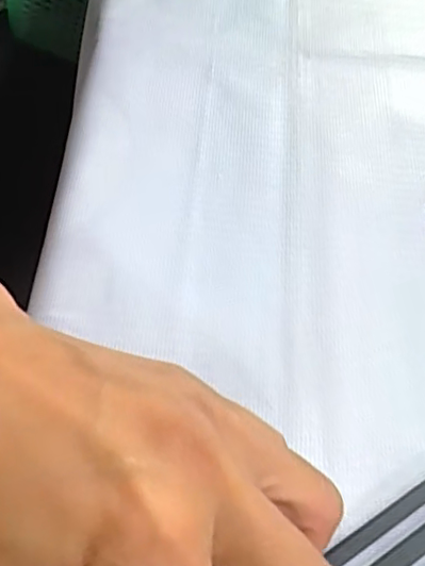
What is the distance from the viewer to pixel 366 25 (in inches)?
12.30

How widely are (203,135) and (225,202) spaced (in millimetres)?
35

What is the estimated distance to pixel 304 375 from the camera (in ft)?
0.719

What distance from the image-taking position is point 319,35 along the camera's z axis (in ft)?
1.000

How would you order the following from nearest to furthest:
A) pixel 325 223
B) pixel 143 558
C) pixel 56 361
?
pixel 143 558 < pixel 56 361 < pixel 325 223

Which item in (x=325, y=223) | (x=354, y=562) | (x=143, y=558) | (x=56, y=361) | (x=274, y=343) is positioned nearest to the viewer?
(x=143, y=558)

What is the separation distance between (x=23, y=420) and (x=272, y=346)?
0.332 feet

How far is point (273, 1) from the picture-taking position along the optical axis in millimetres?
315

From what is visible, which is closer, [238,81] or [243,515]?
[243,515]

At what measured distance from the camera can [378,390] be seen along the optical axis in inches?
8.57

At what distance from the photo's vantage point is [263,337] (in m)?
0.224

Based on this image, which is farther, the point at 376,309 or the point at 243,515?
the point at 376,309

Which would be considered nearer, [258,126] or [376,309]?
[376,309]

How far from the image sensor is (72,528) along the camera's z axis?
13.6 cm

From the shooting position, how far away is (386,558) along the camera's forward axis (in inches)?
7.49

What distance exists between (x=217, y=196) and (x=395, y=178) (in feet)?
0.241

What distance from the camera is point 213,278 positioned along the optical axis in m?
0.234

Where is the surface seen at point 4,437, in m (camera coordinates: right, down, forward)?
(-0.045, 0.034, 0.141)

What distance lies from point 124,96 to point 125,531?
0.192 metres

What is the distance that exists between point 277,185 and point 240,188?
0.60 inches

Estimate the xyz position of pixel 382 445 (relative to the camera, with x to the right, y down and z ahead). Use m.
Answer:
(0.053, 0.050, 0.208)

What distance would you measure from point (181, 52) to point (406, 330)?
6.24 inches

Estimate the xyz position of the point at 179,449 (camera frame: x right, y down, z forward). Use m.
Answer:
(-0.007, 0.037, 0.145)
